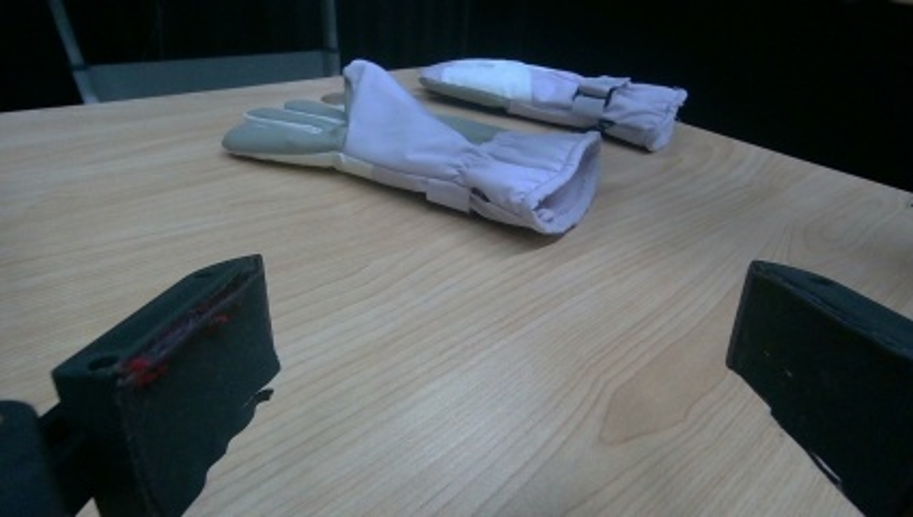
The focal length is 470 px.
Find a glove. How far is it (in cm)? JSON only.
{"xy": [625, 108], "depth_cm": 38.5}
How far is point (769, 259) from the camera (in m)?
0.25
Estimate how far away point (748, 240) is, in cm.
27.2
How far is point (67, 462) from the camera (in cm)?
5.2
